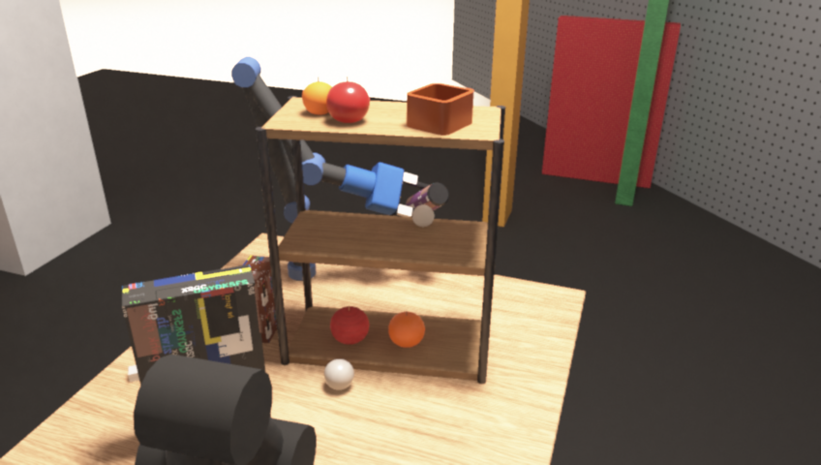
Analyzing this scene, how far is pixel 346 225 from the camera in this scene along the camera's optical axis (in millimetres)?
1312

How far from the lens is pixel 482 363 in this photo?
1.256m

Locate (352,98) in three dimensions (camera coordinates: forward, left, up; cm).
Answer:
(108.8, 9.4, 21.9)

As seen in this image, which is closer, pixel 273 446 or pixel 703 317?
pixel 273 446

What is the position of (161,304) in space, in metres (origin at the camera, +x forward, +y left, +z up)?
(1.003, 0.375, -0.109)

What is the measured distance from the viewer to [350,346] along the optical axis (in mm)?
1354

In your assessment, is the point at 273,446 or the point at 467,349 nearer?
the point at 273,446

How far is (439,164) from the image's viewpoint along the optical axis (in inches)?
179.32

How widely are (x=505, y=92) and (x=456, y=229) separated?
223.8 cm

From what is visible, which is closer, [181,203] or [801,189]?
[801,189]

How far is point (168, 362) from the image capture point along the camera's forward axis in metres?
0.680

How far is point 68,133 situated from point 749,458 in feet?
10.899

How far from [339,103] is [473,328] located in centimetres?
58.1

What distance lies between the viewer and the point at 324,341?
136.8 cm

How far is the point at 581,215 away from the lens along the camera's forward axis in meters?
3.868

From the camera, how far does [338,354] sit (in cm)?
133.2

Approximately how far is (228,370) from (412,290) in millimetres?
921
